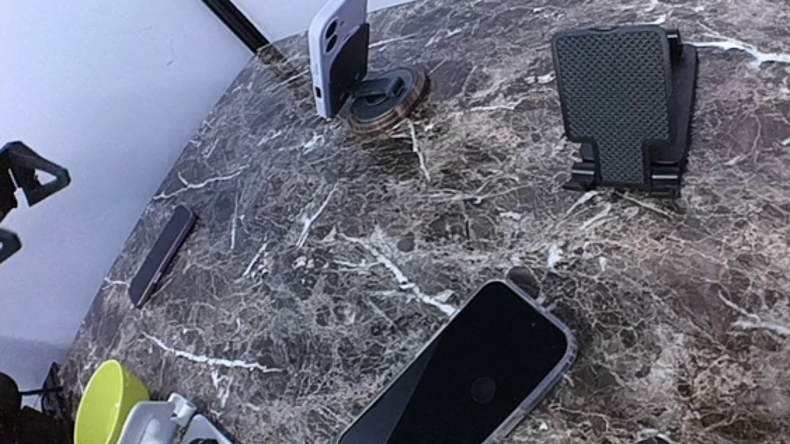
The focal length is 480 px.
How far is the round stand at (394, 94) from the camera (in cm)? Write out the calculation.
True size ≈ 9.0 cm
Opposite edges: (353, 131), (422, 70)
Apparent size = √((422 − 353)² + (131 − 70)²) = 92 px
Depth = focal length × true size ÷ apparent size = 480 × 9.0 ÷ 92 = 47.0 cm
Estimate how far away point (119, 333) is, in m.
0.543
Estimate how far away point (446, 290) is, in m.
0.308
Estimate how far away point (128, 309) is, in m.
0.564
